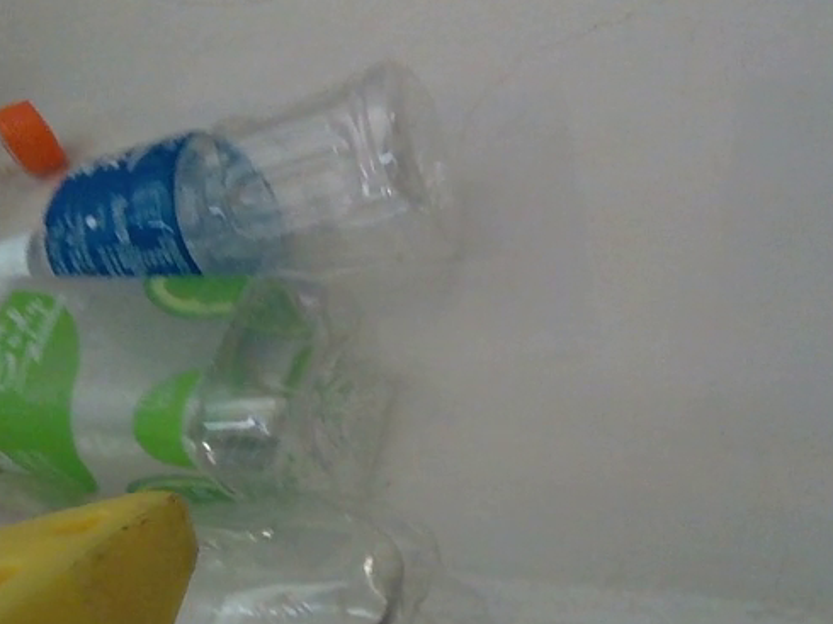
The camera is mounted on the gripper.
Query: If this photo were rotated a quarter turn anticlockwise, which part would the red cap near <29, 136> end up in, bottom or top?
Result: bottom
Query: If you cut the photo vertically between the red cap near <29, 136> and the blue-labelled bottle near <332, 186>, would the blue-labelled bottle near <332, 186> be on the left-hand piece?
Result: no
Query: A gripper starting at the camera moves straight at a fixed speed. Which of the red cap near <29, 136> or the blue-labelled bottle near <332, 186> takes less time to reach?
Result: the blue-labelled bottle
